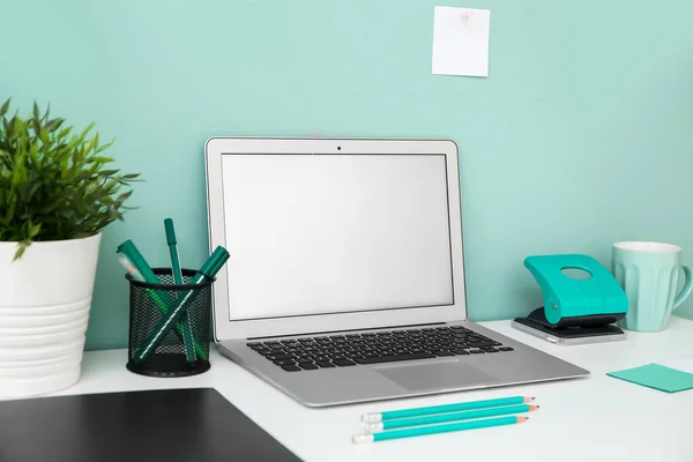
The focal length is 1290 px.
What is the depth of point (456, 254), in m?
1.499
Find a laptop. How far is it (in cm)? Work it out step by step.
Pixel: (351, 273)
Edges: (206, 158), (576, 377)
Size in pixels = sqrt((576 - 206)^2 + (377 - 158)^2) = 430 px
True size ≈ 47.2 cm
Depth = focal length * true size / size in pixels = 1290 * 47.2 / 430 = 141.6 cm
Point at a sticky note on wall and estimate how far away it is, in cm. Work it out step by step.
Pixel: (461, 41)
Edges: (460, 8), (462, 74)
Size in pixels = sqrt((462 - 460)^2 + (74 - 8)^2) = 66 px
True size ≈ 7.8 cm
Depth = focal length * true size / size in pixels = 1290 * 7.8 / 66 = 152.5 cm
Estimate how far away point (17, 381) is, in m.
1.195
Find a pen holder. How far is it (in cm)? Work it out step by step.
Pixel: (173, 340)
Edges: (166, 269), (170, 377)
Size in pixels = sqrt((170 - 166)^2 + (377 - 269)^2) = 108 px
True size ≈ 10.7 cm
Depth = focal length * true size / size in pixels = 1290 * 10.7 / 108 = 127.8 cm
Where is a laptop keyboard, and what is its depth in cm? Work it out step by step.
Pixel: (374, 347)
Edges: (250, 347), (508, 347)
Size in pixels = 508 - 250 = 258 px
True size ≈ 27.3 cm
Depth = focal length * true size / size in pixels = 1290 * 27.3 / 258 = 136.5 cm
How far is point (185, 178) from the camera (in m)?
1.399
